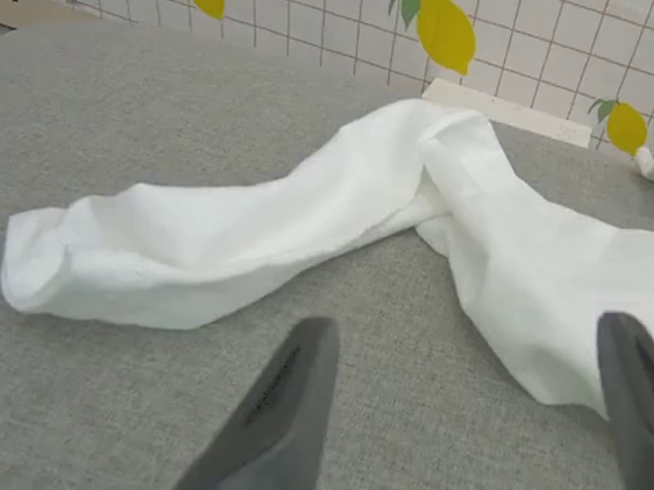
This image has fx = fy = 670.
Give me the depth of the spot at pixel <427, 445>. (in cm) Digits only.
18.8
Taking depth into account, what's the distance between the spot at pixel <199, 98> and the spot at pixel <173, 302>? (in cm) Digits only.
16.8
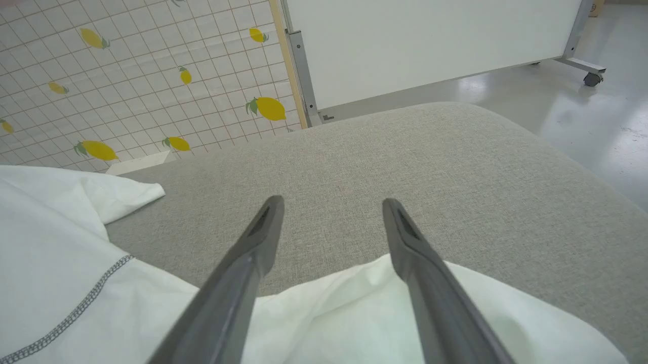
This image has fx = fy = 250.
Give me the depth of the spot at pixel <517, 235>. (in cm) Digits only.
19.3
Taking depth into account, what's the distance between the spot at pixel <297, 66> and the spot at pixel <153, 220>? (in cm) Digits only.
77.7
